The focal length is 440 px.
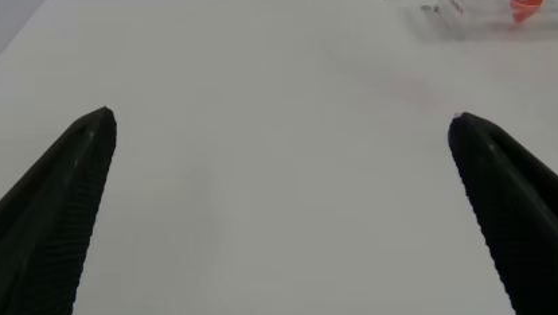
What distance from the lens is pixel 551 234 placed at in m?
0.083

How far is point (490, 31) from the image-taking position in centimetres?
46.0

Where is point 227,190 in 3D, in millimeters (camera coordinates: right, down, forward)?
(-36, 22, 299)

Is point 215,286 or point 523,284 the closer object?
point 523,284

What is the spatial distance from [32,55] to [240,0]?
238 millimetres

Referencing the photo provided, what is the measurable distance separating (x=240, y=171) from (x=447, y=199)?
0.463 ft

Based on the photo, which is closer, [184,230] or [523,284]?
[523,284]

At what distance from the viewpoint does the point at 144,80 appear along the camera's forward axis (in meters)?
0.388

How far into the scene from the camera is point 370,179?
0.311 metres

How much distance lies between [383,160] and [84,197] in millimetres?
260

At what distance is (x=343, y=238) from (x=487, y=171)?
180 mm

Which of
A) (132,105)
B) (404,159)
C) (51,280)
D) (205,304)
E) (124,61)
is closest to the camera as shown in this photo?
(51,280)

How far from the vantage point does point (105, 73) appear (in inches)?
15.59

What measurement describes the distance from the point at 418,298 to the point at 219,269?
113 mm

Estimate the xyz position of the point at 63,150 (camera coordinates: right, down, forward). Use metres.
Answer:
(-0.048, -0.002, 0.094)

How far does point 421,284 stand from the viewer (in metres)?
0.256

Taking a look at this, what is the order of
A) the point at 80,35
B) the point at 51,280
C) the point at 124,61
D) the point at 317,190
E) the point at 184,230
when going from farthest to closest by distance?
the point at 80,35
the point at 124,61
the point at 317,190
the point at 184,230
the point at 51,280

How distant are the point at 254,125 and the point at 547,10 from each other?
34.6 centimetres

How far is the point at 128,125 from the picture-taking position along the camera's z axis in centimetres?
34.3

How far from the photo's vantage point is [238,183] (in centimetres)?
30.4

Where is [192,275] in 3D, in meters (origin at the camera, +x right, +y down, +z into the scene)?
(-0.051, 0.069, 0.253)

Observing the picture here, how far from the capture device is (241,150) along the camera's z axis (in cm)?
32.8
